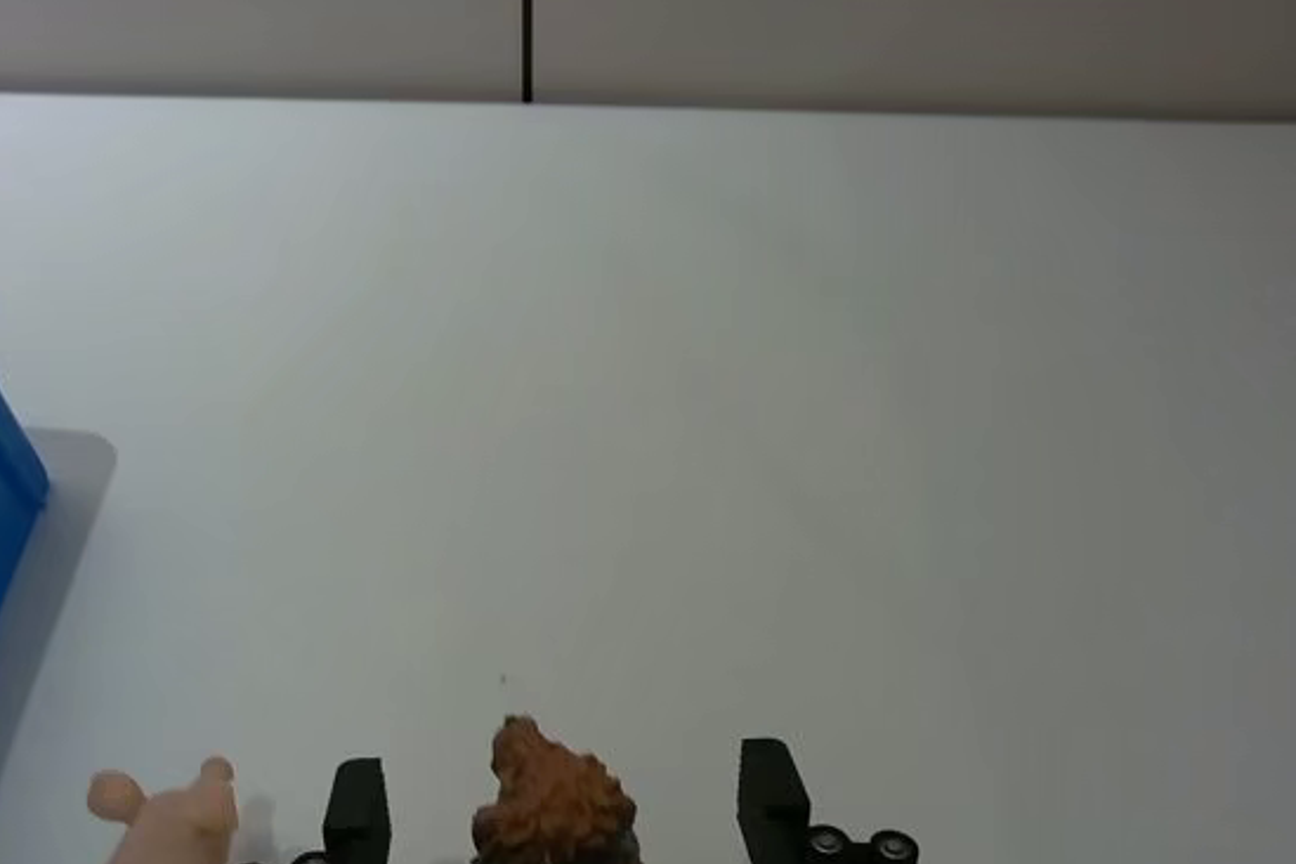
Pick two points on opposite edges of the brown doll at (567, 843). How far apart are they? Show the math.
Real span ≈ 2.6 cm
Endpoints: (477, 848), (635, 841)
Span in the image = √((635 - 477)² + (848 - 841)²) = 158 px
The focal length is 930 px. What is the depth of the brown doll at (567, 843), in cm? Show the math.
Distance from the camera = focal length × real span / span in the image = 930 × 2.6 / 158 = 15.3 cm
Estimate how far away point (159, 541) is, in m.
0.278
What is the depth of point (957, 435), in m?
0.306
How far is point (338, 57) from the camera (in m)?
0.409
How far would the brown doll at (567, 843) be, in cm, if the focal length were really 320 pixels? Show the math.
Distance from the camera = focal length × real span / span in the image = 320 × 2.6 / 158 = 5.3 cm
